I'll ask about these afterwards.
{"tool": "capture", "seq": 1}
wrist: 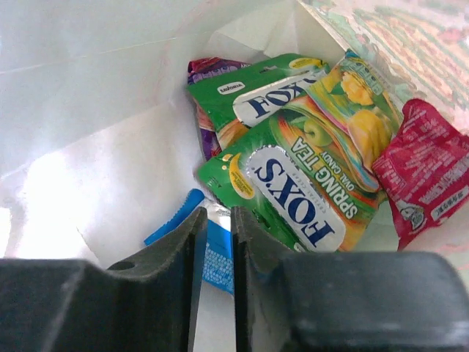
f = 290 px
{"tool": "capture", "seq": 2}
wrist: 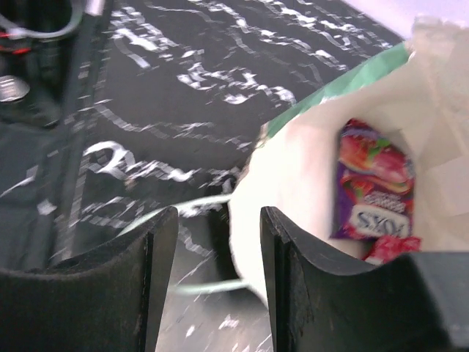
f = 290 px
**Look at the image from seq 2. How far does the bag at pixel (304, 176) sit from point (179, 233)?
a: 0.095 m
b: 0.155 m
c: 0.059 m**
b

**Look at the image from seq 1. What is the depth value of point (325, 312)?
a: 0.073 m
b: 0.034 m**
b

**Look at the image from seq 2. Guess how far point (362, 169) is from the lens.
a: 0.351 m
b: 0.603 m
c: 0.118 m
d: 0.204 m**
a

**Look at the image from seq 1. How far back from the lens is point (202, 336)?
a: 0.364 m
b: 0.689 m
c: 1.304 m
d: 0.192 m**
d

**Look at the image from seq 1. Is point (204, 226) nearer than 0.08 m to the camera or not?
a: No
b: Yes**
a

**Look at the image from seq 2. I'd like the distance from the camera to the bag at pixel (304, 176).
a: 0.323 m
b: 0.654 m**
a

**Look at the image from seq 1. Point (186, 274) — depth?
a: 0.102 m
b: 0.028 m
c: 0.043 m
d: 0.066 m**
a

